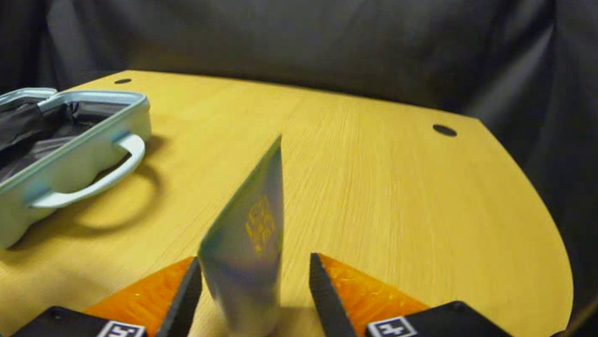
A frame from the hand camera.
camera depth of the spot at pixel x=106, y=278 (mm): 179
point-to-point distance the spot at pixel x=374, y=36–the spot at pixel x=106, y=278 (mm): 728
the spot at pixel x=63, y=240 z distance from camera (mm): 196
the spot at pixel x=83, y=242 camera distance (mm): 204
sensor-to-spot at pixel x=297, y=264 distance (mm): 240
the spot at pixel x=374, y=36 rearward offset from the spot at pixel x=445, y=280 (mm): 358
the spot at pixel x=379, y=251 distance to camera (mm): 261
